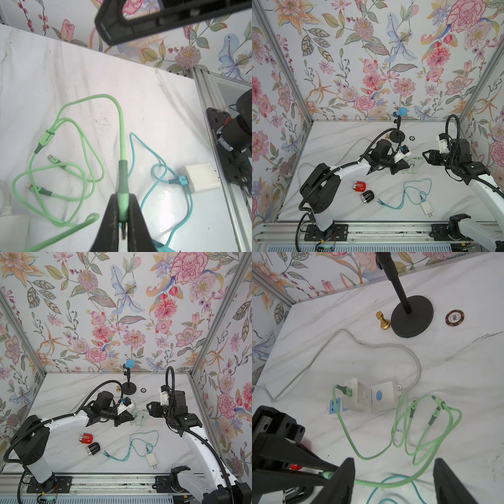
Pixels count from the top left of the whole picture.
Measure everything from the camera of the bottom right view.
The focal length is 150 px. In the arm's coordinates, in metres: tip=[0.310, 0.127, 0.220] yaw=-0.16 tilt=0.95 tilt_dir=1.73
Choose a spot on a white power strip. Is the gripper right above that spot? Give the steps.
White power strip: pixel (384, 395)
Going straight down, the gripper lands at: (442, 461)
Offset right in the image ≈ -0.102 m
Offset up in the image ≈ 0.116 m
Image right, in the arm's axes = (cos(yaw), sin(yaw)) = (cos(-0.16), sin(-0.16)) = (0.987, -0.159)
Image up, in the arm's axes = (-sin(yaw), cos(yaw)) = (0.159, 0.987)
Move = offset right · image right + offset up · image up = -0.102 · (0.987, -0.159) + 0.116 · (0.159, 0.987) = (-0.082, 0.131) m
New position = tip + move = (0.310, 0.127) + (-0.082, 0.131) = (0.228, 0.258) m
Length of the move = √((-0.082)² + 0.131²) = 0.155 m
Lined up (within 0.02 m)? 0.155 ≥ 0.02, so no
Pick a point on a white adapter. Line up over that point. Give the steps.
White adapter: pixel (355, 393)
Going straight down, the gripper lands at: (442, 461)
Offset right in the image ≈ -0.135 m
Offset up in the image ≈ 0.108 m
Image right, in the arm's axes = (cos(yaw), sin(yaw)) = (cos(-0.16), sin(-0.16)) = (0.987, -0.159)
Image up, in the arm's axes = (-sin(yaw), cos(yaw)) = (0.159, 0.987)
Move = offset right · image right + offset up · image up = -0.135 · (0.987, -0.159) + 0.108 · (0.159, 0.987) = (-0.116, 0.128) m
New position = tip + move = (0.310, 0.127) + (-0.116, 0.128) = (0.194, 0.255) m
Length of the move = √((-0.116)² + 0.128²) = 0.173 m
Lined up before the move (within 0.02 m)? 0.173 ≥ 0.02, so no
